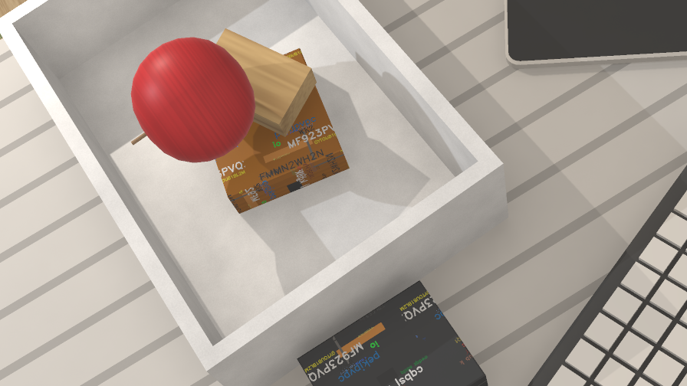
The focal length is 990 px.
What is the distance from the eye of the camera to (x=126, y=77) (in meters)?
0.722

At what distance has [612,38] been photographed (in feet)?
2.148

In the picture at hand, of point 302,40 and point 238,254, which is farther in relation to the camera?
point 302,40

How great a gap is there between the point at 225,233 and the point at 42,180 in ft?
0.486

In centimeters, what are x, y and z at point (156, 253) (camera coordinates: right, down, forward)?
(-11.0, 3.5, 58.4)

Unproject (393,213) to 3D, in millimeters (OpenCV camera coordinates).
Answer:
(32, 13, 636)

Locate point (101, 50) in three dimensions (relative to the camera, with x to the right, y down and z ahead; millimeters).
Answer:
(-179, -105, 736)

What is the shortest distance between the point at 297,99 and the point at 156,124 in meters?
0.101

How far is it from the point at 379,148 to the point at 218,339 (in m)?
0.167

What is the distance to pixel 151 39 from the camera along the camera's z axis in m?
0.733

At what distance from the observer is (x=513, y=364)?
1.914 ft

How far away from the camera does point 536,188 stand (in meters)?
0.628

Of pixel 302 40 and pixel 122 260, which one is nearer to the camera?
pixel 122 260

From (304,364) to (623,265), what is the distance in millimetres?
196

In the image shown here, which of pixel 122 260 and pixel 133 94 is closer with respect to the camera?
pixel 133 94

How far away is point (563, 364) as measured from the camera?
0.564m

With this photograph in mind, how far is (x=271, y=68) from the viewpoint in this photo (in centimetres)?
63.1

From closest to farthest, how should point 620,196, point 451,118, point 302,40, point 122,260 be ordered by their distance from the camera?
1. point 451,118
2. point 620,196
3. point 122,260
4. point 302,40

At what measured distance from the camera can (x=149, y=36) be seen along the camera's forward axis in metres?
0.734

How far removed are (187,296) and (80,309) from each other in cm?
10.5

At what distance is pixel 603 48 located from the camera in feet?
2.141

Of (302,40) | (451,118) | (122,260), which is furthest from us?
(302,40)

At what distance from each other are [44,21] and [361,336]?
0.315 m
